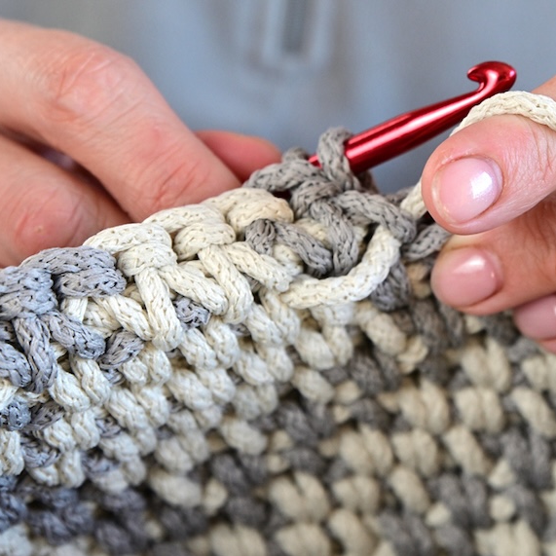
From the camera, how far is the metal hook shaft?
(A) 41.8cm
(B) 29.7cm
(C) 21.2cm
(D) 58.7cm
(C) 21.2cm
